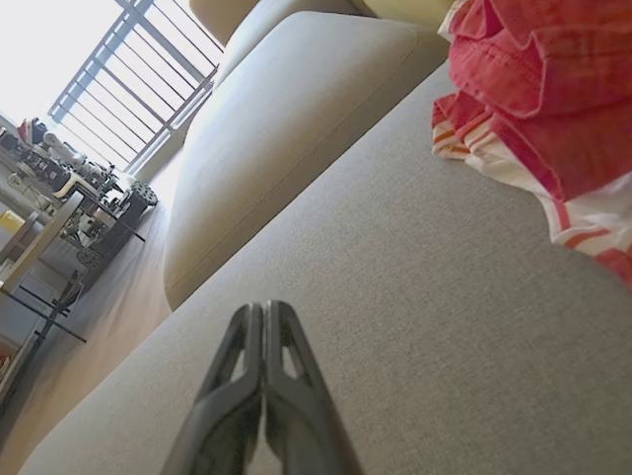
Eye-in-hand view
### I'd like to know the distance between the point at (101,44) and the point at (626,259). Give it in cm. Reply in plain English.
approx 354 cm

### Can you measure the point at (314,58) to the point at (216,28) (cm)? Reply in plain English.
About 179 cm apart.

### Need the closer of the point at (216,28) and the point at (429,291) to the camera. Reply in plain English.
The point at (429,291) is the nearer one.

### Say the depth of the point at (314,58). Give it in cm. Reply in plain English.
It's 83 cm away.

